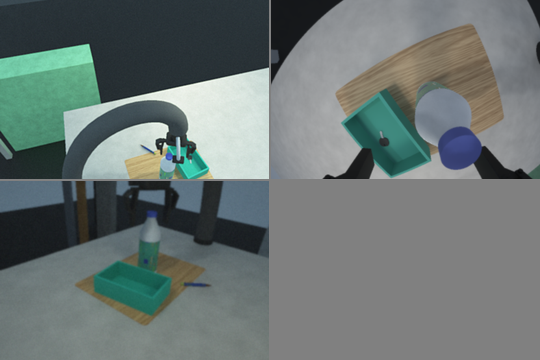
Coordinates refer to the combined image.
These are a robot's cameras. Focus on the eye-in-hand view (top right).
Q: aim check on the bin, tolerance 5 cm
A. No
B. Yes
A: A
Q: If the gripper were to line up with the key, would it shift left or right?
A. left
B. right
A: A
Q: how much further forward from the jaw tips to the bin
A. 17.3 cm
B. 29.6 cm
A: A
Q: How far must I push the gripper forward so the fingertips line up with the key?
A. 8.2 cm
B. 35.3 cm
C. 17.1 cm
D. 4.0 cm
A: C
